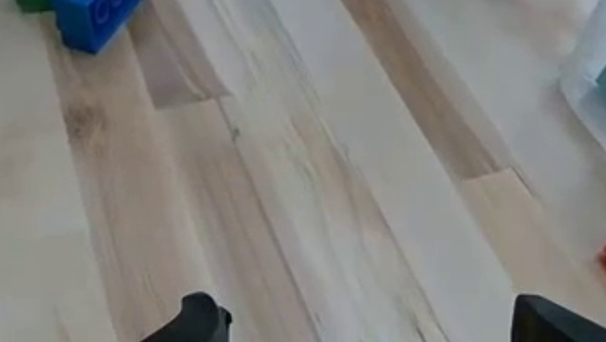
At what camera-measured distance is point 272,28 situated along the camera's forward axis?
1.170ft

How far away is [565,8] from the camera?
41.0cm

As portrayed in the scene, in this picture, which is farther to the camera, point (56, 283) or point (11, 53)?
point (11, 53)

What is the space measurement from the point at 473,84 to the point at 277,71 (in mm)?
116

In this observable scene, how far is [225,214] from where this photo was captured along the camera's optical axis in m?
0.27

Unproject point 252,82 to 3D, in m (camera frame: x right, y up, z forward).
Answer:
(-0.027, 0.048, 0.326)

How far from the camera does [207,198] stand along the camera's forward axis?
0.28m

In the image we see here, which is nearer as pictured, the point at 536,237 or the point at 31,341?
the point at 31,341

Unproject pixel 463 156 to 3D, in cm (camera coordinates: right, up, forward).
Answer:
(8.6, 0.7, 31.5)

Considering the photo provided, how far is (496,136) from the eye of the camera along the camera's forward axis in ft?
1.07

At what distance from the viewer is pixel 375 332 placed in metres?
0.25

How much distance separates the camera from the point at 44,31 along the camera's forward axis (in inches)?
12.92

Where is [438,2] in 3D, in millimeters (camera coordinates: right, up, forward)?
(89, 110, 394)

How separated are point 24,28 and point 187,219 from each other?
15.2 centimetres

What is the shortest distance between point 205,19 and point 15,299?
193 millimetres

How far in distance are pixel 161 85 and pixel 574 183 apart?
0.23 m

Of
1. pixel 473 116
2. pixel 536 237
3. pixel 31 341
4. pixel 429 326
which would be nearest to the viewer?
pixel 31 341

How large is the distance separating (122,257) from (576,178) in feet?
0.78

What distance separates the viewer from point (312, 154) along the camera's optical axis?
0.30 metres

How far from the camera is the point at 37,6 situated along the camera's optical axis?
13.15 inches

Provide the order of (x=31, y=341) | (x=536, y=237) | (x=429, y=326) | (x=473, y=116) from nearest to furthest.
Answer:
(x=31, y=341), (x=429, y=326), (x=536, y=237), (x=473, y=116)

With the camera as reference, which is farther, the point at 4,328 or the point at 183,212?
the point at 183,212

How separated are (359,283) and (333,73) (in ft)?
0.43
